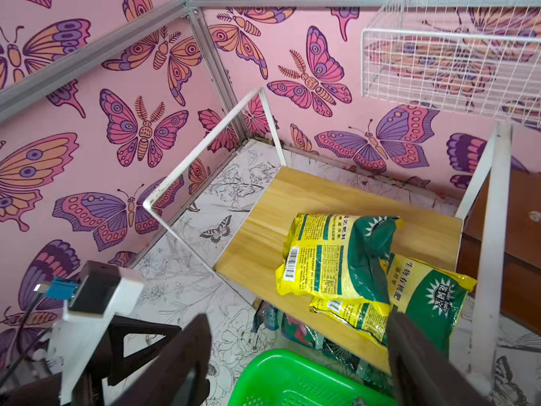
The side-to-side move that centers the gripper on the basket at pixel (287, 385) is 2 cm left.
The axial distance from the jaws to the basket at pixel (287, 385) is 17 cm.
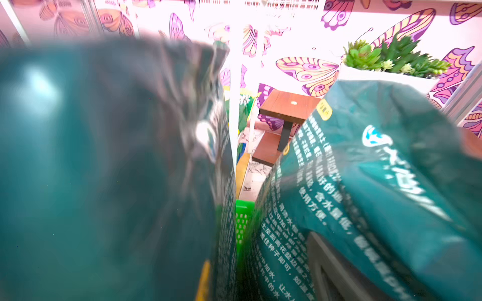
The side-to-side move that centers the gripper on the teal bag at pixel (385, 135) is 6 cm right.
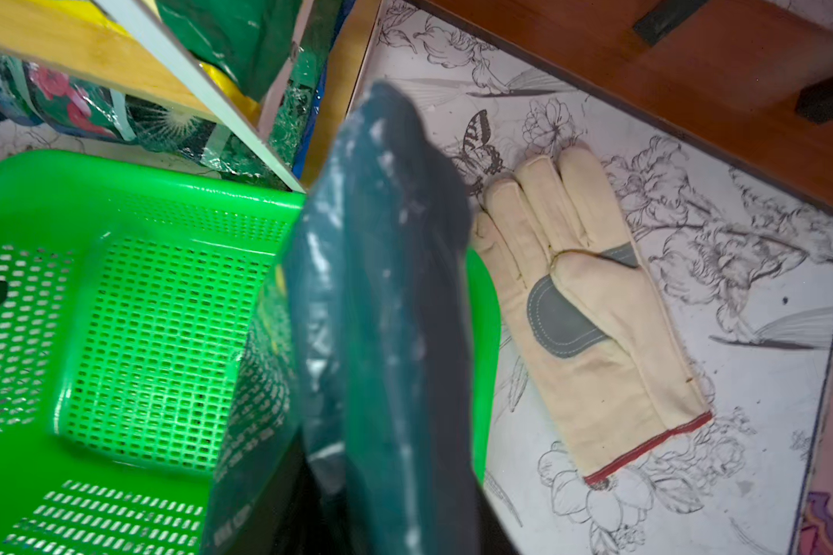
The side-to-side move that centers the gripper on the basket at pixel (47, 460) is 27 cm left.
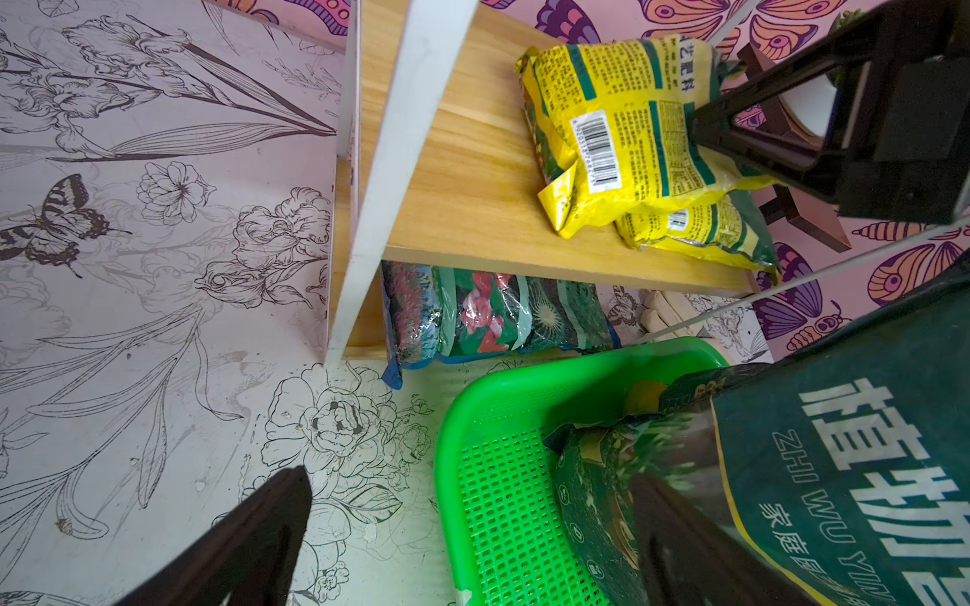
The side-to-side move that centers the gripper on the yellow bag at pixel (614, 97) is 7 cm right.
